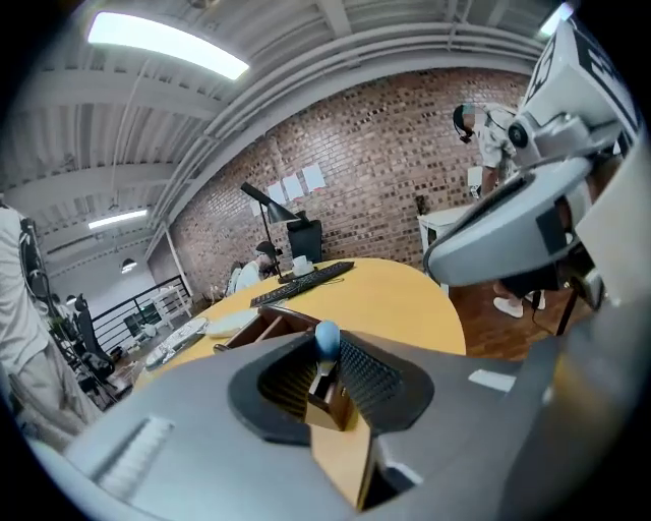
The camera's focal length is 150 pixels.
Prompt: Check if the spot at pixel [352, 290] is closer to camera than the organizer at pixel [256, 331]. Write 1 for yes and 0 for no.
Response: 0

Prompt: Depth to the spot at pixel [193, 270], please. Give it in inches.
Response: 131.3 in

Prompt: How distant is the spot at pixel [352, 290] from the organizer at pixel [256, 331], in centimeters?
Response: 32.2 cm

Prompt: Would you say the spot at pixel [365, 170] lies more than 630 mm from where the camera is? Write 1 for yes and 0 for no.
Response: 1

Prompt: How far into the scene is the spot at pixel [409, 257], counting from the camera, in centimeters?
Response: 165.6 cm

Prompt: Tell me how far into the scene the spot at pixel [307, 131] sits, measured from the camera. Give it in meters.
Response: 1.536 m

